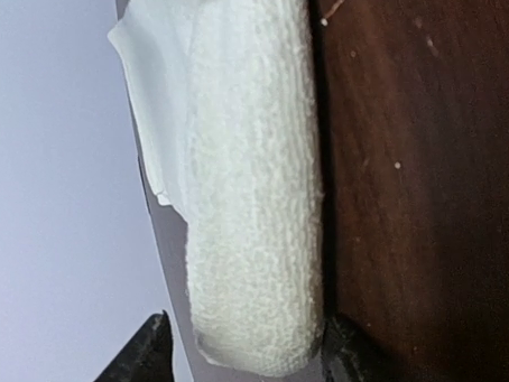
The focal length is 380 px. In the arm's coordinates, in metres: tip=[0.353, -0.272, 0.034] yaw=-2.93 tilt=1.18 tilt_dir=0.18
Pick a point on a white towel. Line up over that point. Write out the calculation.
White towel: pixel (218, 59)
Where the gripper would land: (248, 334)
Gap right in the picture ≈ -0.016 m
Gap up in the picture ≈ 0.070 m
Picture right, in the arm's axes = (cos(yaw), sin(yaw)) = (cos(-2.93), sin(-2.93)) = (-0.978, -0.210)
Picture up, in the arm's axes = (-sin(yaw), cos(yaw)) = (0.210, -0.978)
Move = gap right * picture right + gap up * picture up = -0.016 * (-0.978, -0.210) + 0.070 * (0.210, -0.978) = (0.030, -0.065) m
New position = tip + move = (0.353, -0.272) + (0.030, -0.065) = (0.383, -0.337) m
Distance to move = sqrt(0.030^2 + (-0.065)^2) = 0.072 m
Lined up already (within 0.02 m)? 0.072 >= 0.02, so no
